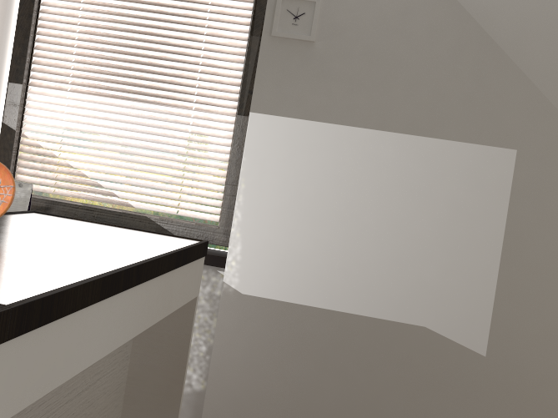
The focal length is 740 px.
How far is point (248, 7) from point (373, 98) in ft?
2.62

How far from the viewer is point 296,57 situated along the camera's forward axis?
10.0 feet

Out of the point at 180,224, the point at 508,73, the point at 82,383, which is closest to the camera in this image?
the point at 82,383

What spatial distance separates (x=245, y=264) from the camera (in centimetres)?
311

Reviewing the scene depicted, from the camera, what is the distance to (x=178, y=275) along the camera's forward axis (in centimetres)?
225

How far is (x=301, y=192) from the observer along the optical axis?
10.1ft

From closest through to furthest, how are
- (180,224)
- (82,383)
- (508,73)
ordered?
(82,383)
(508,73)
(180,224)

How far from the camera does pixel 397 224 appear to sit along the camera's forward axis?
3031 mm

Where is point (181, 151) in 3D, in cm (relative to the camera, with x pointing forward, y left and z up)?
(344, 45, 27)

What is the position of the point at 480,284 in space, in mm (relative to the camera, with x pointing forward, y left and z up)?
(3002, -815, -303)

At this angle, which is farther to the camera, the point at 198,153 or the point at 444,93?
the point at 198,153

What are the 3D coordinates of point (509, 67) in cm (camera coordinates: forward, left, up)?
(296, -92, 57)

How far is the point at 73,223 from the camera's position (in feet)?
8.25

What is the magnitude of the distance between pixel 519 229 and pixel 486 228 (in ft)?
0.42

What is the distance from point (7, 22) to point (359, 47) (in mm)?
1675

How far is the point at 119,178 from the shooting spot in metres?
3.48

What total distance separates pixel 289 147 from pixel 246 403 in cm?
109

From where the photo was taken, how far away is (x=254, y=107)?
3086 millimetres

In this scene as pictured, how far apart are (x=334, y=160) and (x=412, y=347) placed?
83 centimetres

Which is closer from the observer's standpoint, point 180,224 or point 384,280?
point 384,280

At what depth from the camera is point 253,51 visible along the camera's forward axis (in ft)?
11.0

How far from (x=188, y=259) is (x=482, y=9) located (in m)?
1.60

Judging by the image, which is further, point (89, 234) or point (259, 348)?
point (259, 348)
